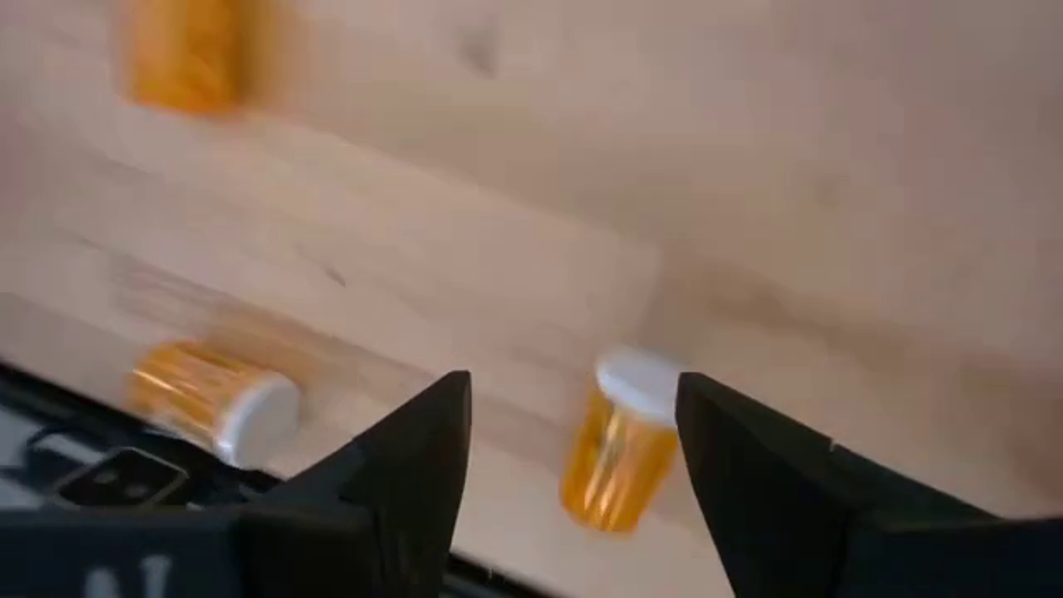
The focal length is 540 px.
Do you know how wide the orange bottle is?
Probably around 4.1 cm.

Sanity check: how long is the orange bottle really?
Somewhere around 7.9 cm.

